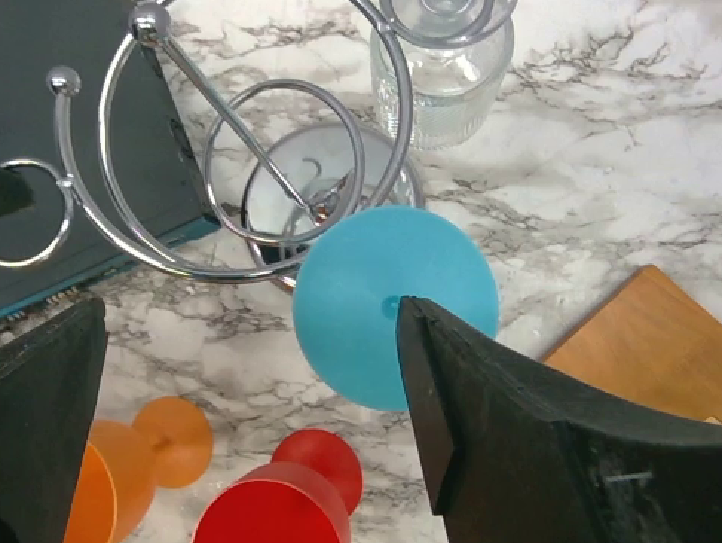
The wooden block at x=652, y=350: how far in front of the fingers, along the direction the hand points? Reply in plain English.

Close to 11.3 cm.

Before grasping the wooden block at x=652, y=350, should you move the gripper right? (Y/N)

Y

